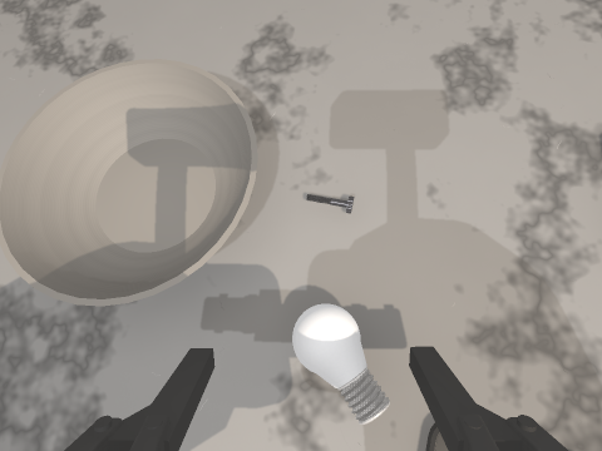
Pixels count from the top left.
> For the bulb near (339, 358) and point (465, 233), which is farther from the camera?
Point (465, 233).
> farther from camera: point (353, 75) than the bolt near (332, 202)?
Yes.
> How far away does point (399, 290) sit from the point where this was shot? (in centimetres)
17.3 centimetres.
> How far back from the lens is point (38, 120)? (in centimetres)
18.5 centimetres.
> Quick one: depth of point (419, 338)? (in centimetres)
16.5 centimetres.
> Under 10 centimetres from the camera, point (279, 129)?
No.
